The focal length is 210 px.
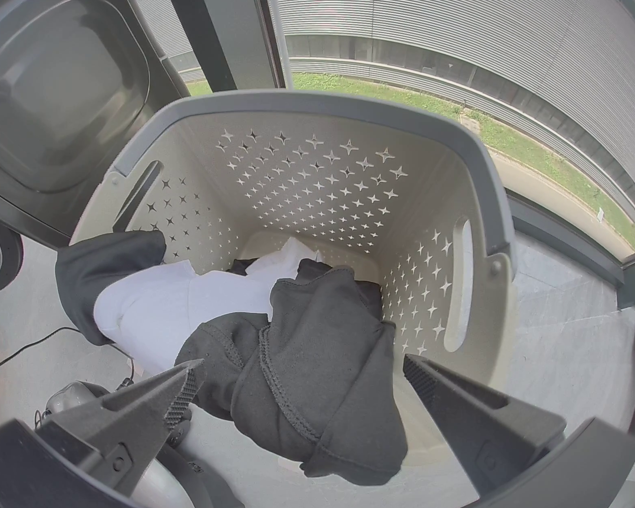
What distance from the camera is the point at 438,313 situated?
0.587 ft

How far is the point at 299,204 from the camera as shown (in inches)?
13.48

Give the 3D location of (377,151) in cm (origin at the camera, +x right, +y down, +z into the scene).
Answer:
(6.4, -10.7, 20.5)

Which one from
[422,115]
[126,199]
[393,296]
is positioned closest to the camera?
[422,115]

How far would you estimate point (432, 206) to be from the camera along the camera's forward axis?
207 millimetres

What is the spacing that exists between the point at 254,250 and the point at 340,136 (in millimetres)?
362

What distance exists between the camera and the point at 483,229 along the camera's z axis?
0.132 meters

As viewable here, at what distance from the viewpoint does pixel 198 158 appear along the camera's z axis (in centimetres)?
27.1

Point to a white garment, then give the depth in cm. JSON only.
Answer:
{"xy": [168, 305], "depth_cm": 15.8}

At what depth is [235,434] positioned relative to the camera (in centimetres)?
35.3

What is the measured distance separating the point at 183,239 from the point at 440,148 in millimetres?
377

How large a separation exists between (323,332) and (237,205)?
0.337 metres

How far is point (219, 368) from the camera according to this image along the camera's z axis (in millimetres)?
114

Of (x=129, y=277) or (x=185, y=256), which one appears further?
(x=185, y=256)

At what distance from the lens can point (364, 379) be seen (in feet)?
0.368

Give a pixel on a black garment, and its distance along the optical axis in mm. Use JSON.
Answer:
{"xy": [314, 364], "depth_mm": 116}

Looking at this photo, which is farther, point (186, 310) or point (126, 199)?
point (126, 199)

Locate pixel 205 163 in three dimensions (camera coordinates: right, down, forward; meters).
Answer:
(-0.171, -0.141, 0.284)

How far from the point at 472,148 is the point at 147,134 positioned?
13.86 inches
